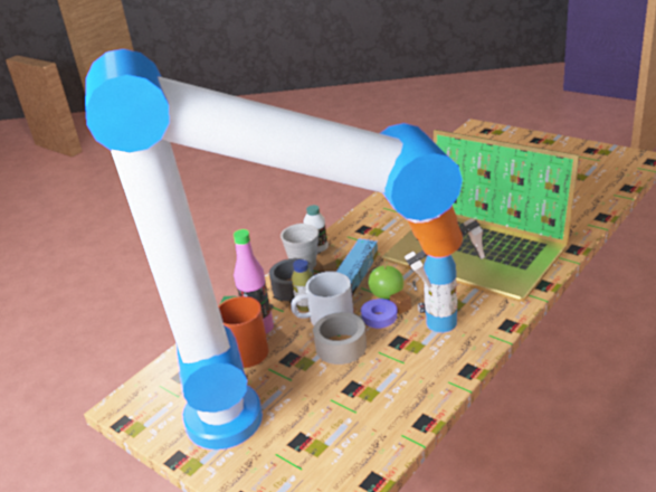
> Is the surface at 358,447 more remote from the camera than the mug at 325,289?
no
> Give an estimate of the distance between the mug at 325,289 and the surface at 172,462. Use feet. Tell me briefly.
1.6 ft
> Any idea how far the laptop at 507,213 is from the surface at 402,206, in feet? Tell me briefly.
Around 2.3 ft, point to point.
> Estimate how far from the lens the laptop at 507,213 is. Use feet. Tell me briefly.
The laptop at 507,213 sits about 5.7 ft away.
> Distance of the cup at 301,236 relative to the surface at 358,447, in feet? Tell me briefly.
I'd say 2.0 ft.
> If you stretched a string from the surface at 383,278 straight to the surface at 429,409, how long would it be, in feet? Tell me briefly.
Just about 1.1 ft.
